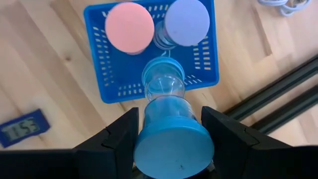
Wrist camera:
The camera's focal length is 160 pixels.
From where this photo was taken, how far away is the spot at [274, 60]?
0.281 m
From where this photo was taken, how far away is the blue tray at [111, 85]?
0.211 m
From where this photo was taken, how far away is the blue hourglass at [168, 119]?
0.080 m
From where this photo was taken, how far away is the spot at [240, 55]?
0.271 m
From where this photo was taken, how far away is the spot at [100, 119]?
0.258 m
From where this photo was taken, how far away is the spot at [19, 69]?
0.229 m
